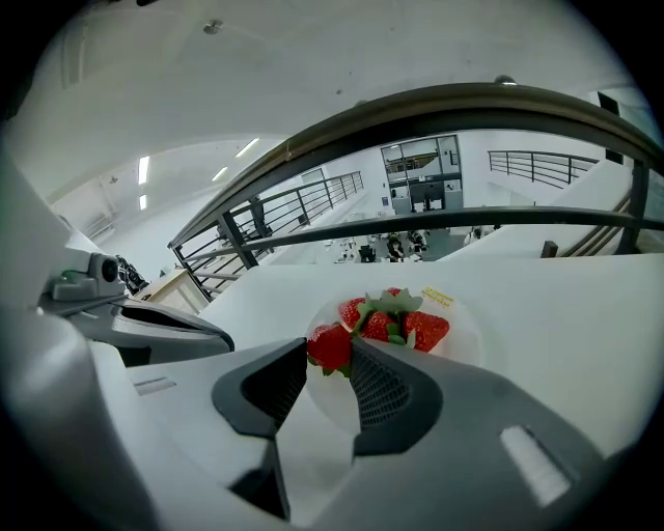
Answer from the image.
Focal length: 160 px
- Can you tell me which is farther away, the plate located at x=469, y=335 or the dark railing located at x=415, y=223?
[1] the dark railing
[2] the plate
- 1
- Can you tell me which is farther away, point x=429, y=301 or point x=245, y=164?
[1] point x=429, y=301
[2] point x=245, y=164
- 2
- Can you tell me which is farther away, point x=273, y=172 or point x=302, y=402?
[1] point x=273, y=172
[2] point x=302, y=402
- 1
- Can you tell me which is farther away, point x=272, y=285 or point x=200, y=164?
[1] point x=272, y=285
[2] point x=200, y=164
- 2
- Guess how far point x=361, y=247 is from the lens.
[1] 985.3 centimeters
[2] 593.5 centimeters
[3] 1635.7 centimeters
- 2
